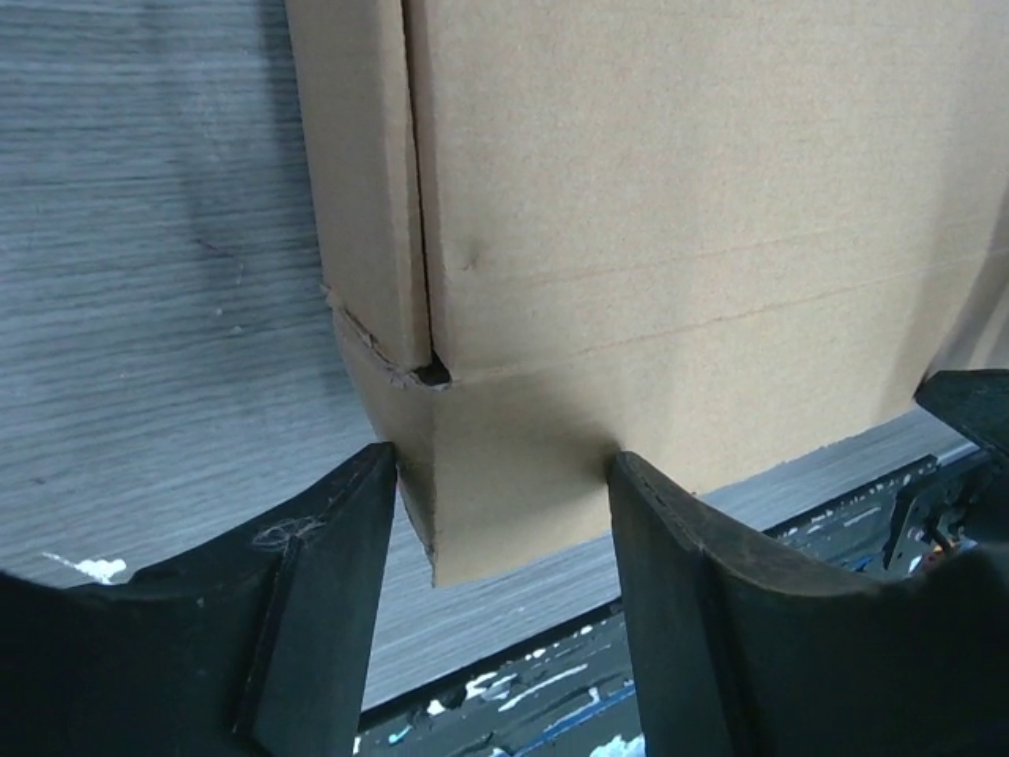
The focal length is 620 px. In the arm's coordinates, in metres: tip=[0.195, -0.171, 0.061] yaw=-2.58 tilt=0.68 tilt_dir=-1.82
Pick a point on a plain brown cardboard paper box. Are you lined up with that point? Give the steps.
Plain brown cardboard paper box: pixel (691, 235)
Going straight down, the gripper lands at: (496, 451)
Error right in the image: about 0.034 m
Error up in the image: about 0.053 m
Image right, in the arm's axes = (cos(yaw), sin(yaw)) = (cos(-2.58), sin(-2.58)) = (-0.846, -0.533)
Image up, in the arm's axes = (-sin(yaw), cos(yaw)) = (0.533, -0.846)
Move = error right * image right + error up * image up = 0.034 * (-0.846, -0.533) + 0.053 * (0.533, -0.846) = (-0.001, -0.063) m
Goal = tip + move = (0.195, -0.171) + (-0.001, -0.063) = (0.194, -0.234) m
Length of the move = sqrt((-0.001)^2 + (-0.063)^2) = 0.063 m
Lined up (within 0.02 m)? 0.063 >= 0.02, so no
